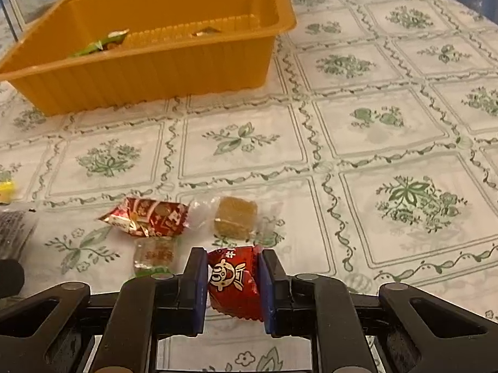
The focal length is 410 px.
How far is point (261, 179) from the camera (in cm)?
25.1
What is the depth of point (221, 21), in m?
0.46
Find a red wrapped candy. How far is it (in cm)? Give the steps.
Position in the image: (234, 289)
Edge pixels: (233, 247), (235, 317)
Span in the image = √((235 − 233)² + (317 − 247)²) = 70 px
True span ≈ 2.4 cm
Distance = focal length × true span ÷ span in the image = 410 × 2.4 ÷ 70 = 14.1 cm
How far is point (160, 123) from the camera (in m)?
0.32
